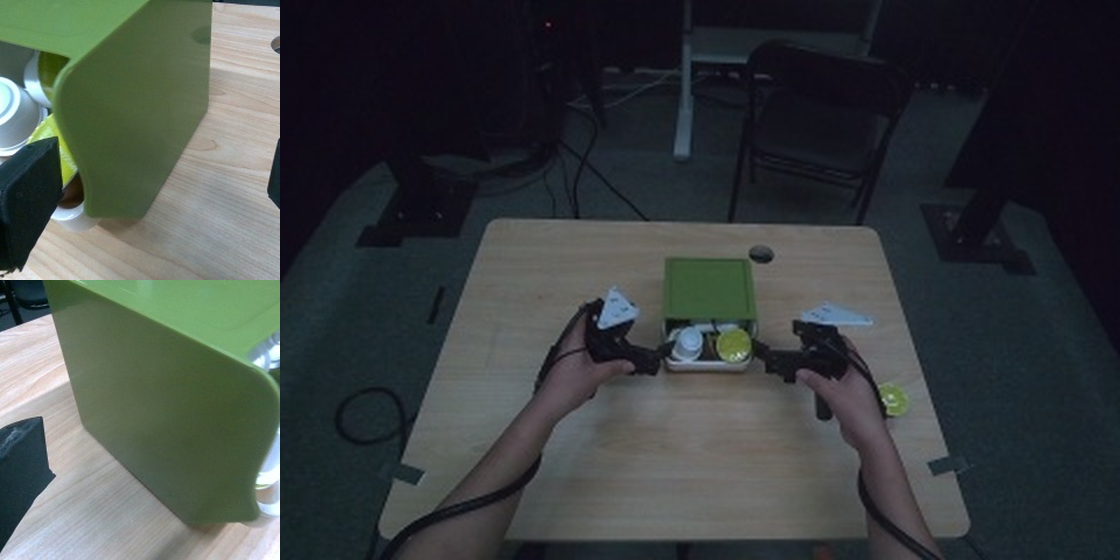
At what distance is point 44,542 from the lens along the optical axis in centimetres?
16.2

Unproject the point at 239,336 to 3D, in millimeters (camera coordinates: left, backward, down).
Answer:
(-34, -86, -29)

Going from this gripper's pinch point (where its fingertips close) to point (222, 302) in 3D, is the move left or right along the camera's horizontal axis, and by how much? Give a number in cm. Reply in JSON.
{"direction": "right", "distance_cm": 2.3}

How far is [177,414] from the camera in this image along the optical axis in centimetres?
10.7

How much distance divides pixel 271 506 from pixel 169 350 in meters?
0.08

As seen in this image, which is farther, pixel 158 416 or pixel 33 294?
pixel 33 294

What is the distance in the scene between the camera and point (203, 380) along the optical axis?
0.282ft

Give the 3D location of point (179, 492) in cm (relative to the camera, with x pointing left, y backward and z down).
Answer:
(-2.3, -14.5, 4.2)

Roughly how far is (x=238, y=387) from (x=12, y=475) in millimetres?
71

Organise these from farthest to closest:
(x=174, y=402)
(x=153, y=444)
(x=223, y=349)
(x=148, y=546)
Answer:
(x=148, y=546)
(x=153, y=444)
(x=174, y=402)
(x=223, y=349)

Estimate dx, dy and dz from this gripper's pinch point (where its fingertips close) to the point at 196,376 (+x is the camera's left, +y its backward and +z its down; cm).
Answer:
(-0.7, 2.5, -2.2)

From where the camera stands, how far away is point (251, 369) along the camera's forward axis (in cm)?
7.0

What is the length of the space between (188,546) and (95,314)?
14.6 centimetres

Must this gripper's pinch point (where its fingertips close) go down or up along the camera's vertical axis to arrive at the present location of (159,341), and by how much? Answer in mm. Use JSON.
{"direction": "up", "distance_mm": 36}

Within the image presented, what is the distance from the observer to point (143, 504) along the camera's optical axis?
0.18 metres

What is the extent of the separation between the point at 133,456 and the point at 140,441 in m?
0.03

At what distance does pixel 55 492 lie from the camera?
18.5cm

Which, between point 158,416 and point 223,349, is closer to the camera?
point 223,349

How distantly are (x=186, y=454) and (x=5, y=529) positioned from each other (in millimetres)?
78

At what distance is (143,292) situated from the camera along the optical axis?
11.5 cm

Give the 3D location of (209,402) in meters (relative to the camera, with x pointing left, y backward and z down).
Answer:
(-0.025, -0.089, -0.006)

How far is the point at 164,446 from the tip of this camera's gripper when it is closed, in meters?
0.02

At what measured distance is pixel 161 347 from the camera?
0.310 feet

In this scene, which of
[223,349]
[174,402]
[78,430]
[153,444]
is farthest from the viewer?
[78,430]

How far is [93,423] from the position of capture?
198mm

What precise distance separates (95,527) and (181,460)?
0.08 m

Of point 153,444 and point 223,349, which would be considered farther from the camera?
point 153,444
